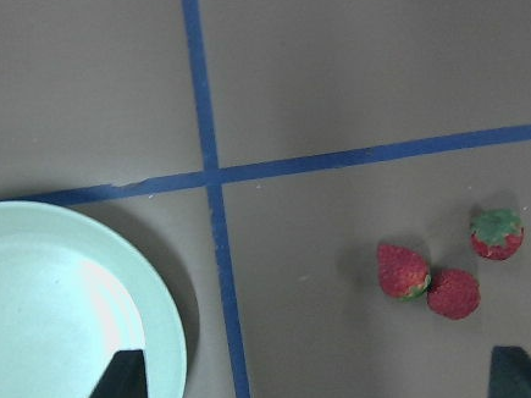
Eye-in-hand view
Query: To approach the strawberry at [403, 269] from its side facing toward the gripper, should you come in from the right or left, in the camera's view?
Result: left
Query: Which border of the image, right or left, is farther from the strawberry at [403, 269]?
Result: left
